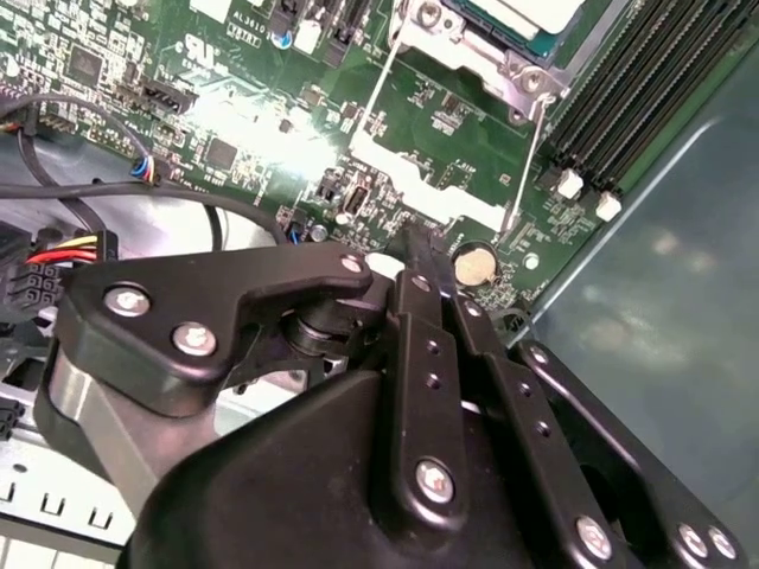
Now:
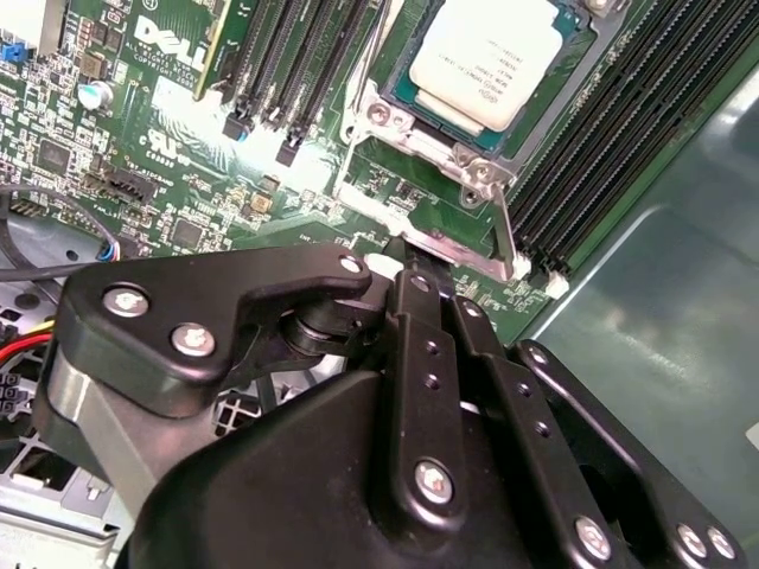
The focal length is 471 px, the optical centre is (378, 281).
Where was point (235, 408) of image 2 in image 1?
hidden
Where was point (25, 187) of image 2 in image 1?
[54, 98]
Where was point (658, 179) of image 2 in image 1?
[717, 92]
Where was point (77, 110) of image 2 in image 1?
[111, 13]
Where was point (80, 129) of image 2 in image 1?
[113, 34]
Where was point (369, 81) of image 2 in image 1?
out of view
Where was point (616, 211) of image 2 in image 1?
[670, 129]
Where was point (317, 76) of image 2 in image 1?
out of view
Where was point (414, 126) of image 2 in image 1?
[465, 29]
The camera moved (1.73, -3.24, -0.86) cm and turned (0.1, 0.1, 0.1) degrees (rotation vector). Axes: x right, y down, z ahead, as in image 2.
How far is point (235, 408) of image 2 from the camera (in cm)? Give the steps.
Same point in image 1: hidden, so can't triangulate
Estimated depth: about 24.5 cm
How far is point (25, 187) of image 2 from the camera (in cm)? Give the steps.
Same point in image 1: (54, 98)
Lens distortion: small
Without the rotation = (54, 98) rotated by (-0.1, -0.1, -0.1) degrees = (53, 99)
Parallax in y = 99 - 187 = -88 px
Pixels from centre = 99 - 281 = -182 px
Depth = (focal length * move down - pixels from centre * move ahead) / parallax = (471 * (-3.24) - (-182) * (-0.86)) / (-88) = (-1526.04 - 156.52) / (-88) = -1682.56 / (-88) = 19.1 cm
